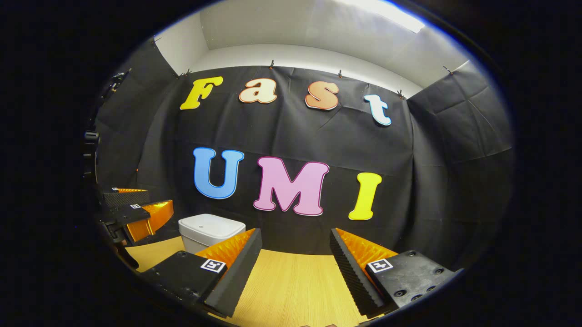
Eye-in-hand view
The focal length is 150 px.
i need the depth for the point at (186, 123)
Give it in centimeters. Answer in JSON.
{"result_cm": 66.9}
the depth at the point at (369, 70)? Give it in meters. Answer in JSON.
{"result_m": 1.022}
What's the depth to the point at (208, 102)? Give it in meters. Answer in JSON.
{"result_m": 0.698}
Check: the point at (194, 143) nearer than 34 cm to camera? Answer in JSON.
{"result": false}
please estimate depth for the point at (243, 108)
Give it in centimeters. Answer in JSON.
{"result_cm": 74.1}
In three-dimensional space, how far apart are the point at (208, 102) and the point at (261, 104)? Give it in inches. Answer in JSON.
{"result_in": 13.8}
